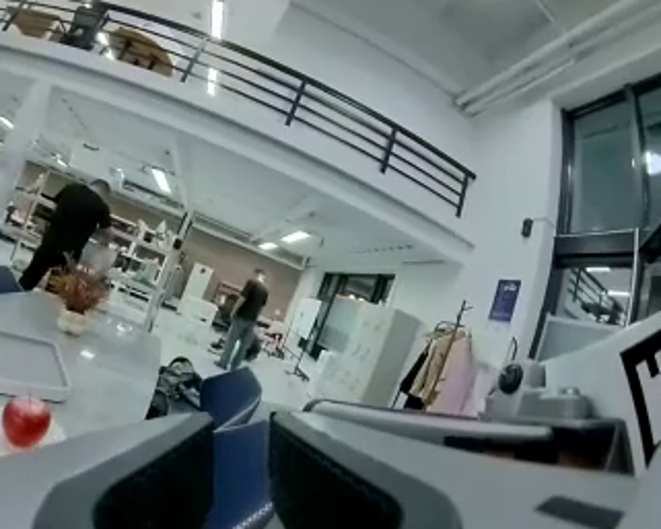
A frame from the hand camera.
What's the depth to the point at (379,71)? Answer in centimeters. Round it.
Approx. 414 centimeters
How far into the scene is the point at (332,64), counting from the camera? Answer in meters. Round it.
Approx. 3.85 meters
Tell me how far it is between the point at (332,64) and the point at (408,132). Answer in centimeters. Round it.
Approx. 135 centimeters
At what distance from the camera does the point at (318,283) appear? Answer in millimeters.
Approx. 6594 millimeters
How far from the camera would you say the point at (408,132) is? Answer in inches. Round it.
Approx. 161 inches
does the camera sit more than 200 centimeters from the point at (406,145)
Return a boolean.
True
